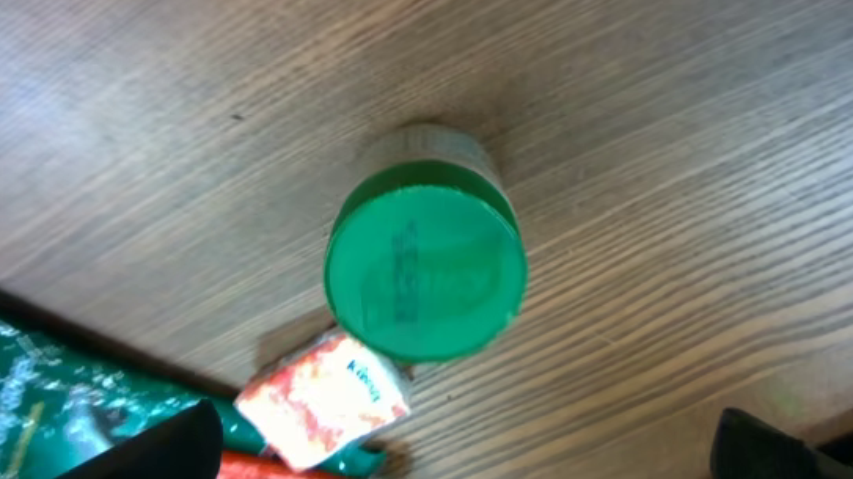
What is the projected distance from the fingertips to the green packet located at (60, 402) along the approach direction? 12.9 cm
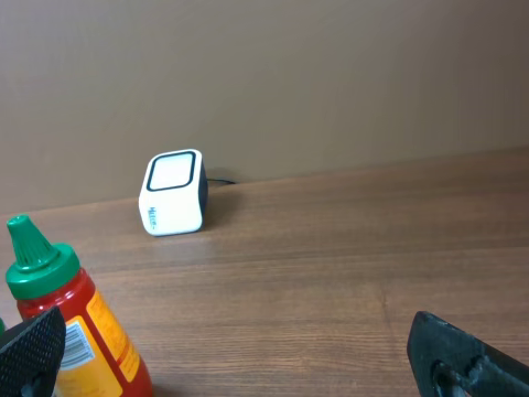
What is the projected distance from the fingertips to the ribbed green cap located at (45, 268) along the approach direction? 9.7 cm
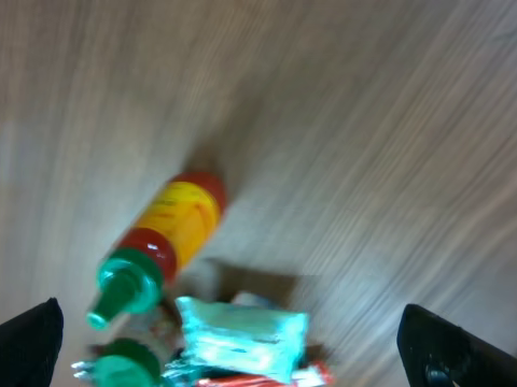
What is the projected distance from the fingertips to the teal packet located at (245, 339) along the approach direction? 16.3 cm
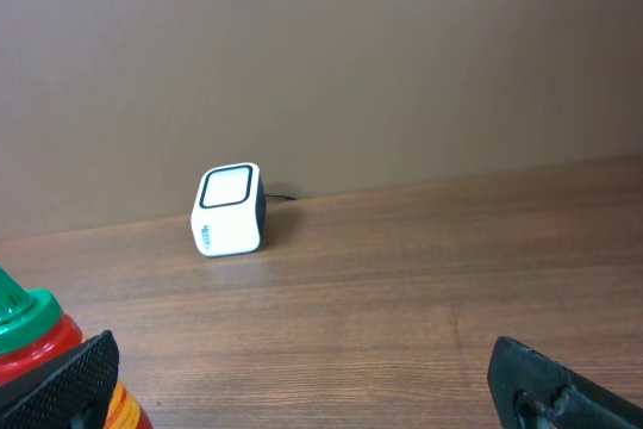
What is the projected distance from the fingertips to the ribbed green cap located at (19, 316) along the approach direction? 7.7 cm
